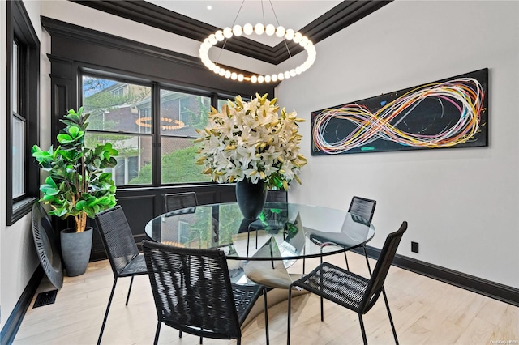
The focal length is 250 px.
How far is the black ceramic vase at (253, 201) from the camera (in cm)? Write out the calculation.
Edges: (249, 179), (249, 220)
Real span: about 30.6 cm
Span in the image = 220 - 179 = 41 px
Distance from the camera = focal length * real span / span in the image = 250 * 30.6 / 41 = 186.6 cm
